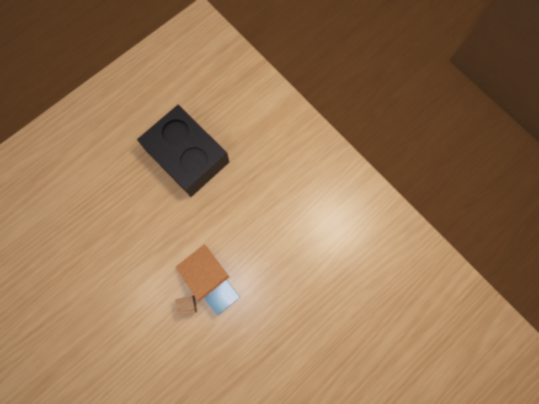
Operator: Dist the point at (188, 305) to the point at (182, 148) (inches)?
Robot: 11.4
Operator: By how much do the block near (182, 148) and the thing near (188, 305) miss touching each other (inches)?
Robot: 7.5
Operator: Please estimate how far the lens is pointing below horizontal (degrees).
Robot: 77
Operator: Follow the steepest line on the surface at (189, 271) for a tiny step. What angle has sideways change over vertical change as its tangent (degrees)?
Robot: 60
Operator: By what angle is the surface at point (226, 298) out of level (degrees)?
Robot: 0
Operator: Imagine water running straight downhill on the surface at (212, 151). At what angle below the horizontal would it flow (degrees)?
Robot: 1
